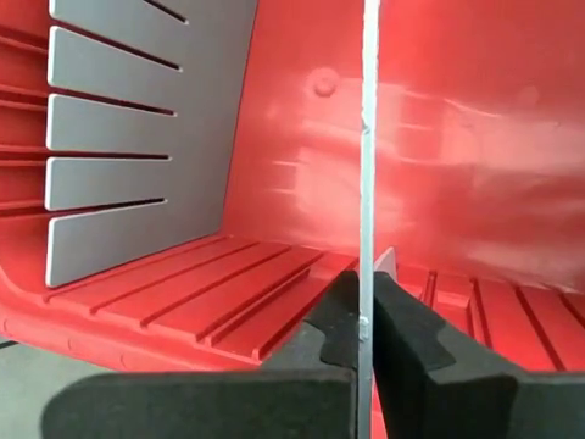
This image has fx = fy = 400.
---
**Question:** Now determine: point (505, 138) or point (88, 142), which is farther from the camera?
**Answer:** point (505, 138)

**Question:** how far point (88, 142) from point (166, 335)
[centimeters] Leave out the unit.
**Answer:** 9.6

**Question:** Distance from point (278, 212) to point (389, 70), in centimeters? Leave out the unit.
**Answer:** 11.6

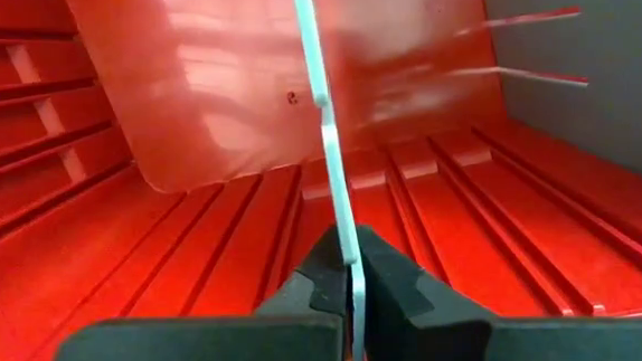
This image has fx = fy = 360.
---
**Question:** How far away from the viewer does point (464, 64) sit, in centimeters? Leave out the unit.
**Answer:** 25.7

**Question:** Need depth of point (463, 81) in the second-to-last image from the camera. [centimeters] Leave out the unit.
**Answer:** 22.3

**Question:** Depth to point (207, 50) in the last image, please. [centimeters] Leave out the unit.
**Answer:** 26.1

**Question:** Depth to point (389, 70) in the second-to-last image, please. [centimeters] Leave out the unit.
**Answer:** 23.7

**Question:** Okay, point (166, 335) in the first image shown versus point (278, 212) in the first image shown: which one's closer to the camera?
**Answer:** point (166, 335) in the first image shown

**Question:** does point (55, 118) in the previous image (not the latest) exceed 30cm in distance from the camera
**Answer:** No.

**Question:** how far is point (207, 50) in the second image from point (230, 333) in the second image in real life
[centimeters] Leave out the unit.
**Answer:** 26.2

